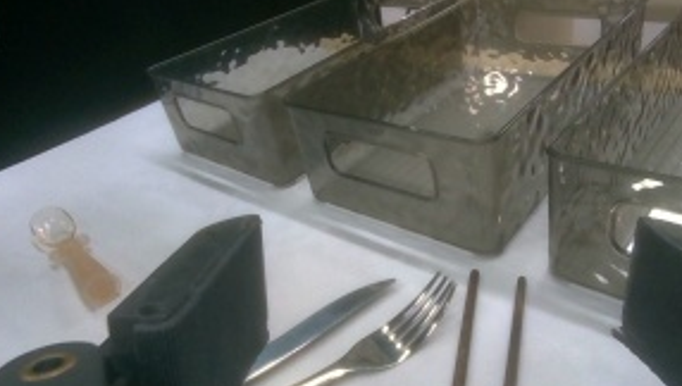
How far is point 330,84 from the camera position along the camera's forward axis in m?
0.370

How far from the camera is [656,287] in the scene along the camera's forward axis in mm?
84

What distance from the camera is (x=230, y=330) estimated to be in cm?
8.0

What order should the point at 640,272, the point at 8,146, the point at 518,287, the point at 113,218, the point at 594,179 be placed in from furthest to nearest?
the point at 8,146
the point at 113,218
the point at 518,287
the point at 594,179
the point at 640,272

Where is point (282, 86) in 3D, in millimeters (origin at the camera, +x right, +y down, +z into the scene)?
(-39, -74, 371)

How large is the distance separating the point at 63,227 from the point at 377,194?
252 millimetres

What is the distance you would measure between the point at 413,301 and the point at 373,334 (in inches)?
1.12

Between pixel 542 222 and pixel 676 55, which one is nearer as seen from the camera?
pixel 542 222

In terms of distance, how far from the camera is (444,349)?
0.244m

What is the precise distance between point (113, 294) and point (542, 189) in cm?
27.4

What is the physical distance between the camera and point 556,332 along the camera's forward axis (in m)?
0.236

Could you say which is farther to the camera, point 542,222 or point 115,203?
point 115,203

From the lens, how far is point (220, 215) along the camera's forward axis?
15.33 inches

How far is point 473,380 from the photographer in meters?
0.225

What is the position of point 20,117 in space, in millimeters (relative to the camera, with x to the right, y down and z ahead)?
(-357, -84, 624)

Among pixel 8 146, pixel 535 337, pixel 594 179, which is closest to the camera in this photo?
pixel 594 179

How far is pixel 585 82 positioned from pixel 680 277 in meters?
0.278

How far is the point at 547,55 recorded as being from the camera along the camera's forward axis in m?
0.471

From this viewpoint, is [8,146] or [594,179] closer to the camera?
[594,179]

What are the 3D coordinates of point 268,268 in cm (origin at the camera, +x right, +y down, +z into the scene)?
(-4.4, 4.7, 32.6)

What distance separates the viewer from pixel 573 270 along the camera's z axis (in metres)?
0.252

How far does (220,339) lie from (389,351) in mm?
184

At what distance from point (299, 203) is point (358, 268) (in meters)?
0.093
